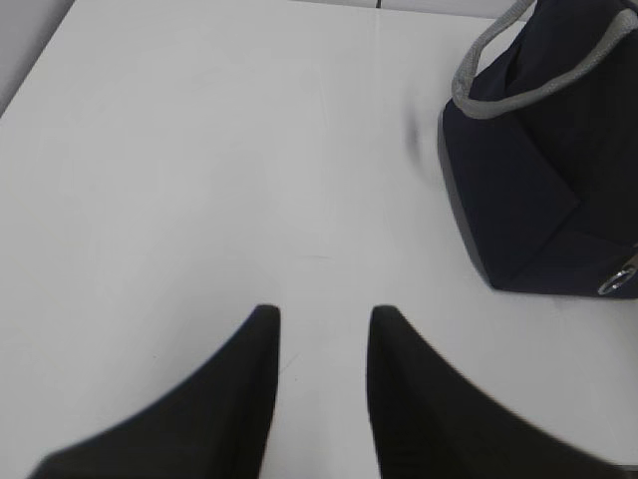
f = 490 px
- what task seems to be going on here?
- the gripper may be about to handle the dark fabric bag, but the exact task isn't clear.
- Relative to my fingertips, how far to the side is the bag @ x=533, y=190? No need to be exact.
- Maybe 15cm right.
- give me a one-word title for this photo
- workspace
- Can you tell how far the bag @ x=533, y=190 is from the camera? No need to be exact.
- 36cm, roughly.
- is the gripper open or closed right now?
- it's open
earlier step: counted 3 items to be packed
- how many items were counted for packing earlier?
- 3 items were counted for packing.
